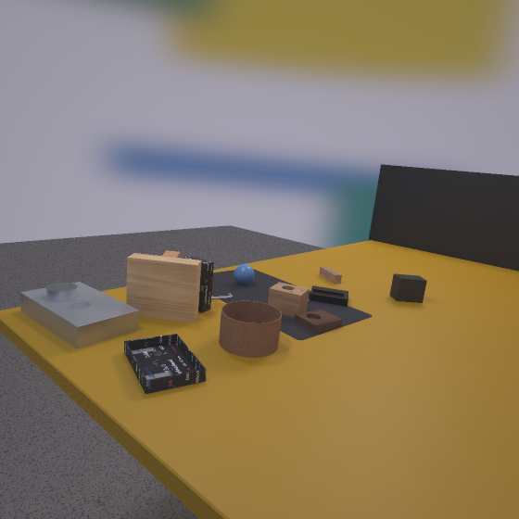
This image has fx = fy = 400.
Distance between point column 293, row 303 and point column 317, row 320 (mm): 67
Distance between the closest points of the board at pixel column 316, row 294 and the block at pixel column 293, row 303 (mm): 73
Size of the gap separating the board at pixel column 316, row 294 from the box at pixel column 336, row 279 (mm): 116
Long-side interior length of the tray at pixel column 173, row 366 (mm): 122
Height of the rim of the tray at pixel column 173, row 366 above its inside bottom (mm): 17
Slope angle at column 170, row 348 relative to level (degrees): 2
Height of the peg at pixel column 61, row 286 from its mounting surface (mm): 18
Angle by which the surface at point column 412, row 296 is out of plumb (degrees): 0
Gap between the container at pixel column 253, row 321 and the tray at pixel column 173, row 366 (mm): 68
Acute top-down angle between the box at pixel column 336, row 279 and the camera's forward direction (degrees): 23
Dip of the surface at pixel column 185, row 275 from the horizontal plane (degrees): 90
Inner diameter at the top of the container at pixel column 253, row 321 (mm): 104
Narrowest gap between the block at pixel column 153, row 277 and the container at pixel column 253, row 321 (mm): 76
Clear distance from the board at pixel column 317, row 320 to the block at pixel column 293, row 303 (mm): 7
